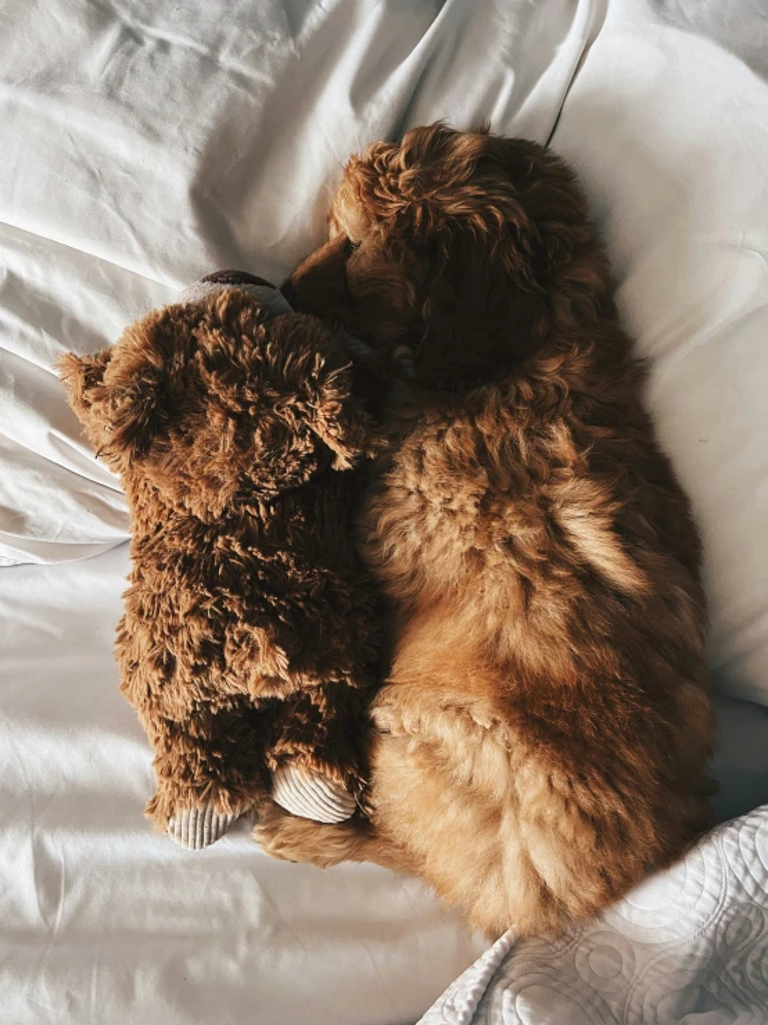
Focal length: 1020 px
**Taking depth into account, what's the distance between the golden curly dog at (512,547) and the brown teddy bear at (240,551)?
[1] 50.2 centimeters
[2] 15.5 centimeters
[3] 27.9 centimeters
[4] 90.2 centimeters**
[2]

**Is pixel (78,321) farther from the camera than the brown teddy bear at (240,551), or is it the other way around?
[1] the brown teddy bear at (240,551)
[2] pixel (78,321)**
[2]

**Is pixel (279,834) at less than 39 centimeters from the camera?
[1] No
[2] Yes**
[1]

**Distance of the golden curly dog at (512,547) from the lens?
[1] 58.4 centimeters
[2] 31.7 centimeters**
[1]

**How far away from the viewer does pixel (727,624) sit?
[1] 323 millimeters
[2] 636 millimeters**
[2]

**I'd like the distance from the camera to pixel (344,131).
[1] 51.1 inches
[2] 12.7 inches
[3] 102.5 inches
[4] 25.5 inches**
[4]

